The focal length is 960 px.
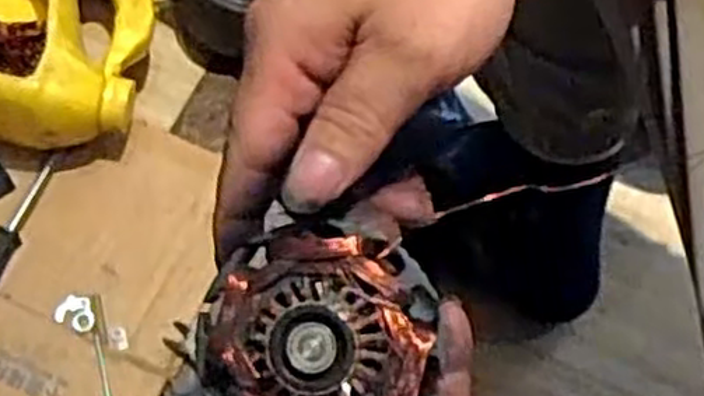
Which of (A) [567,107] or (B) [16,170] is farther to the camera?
(B) [16,170]

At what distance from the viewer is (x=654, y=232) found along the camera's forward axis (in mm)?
744

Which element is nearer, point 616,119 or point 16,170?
point 616,119

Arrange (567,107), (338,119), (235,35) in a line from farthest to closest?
(235,35), (567,107), (338,119)

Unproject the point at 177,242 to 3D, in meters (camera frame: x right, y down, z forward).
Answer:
(-0.133, 0.034, 0.723)

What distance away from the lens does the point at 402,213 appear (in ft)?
1.086

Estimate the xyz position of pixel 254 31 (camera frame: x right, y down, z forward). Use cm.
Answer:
(-3.0, -5.1, 29.1)

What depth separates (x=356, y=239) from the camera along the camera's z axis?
30.1 centimetres

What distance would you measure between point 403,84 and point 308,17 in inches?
1.34

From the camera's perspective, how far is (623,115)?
0.559 metres

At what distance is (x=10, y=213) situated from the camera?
28.21 inches

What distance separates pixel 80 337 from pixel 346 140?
459 mm

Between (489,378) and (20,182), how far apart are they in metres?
0.386

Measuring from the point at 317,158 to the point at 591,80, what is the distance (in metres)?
0.274

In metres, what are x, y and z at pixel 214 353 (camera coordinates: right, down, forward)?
(-0.044, 0.050, 0.304)

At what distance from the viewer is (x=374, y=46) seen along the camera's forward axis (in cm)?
28.0

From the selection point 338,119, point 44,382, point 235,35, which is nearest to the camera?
point 338,119

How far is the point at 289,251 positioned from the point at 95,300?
43.7cm

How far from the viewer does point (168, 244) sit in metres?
0.722

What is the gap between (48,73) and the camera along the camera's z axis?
0.665 meters

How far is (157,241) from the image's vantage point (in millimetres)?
721

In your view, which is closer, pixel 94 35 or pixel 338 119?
pixel 338 119

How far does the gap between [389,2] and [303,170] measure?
0.183ft
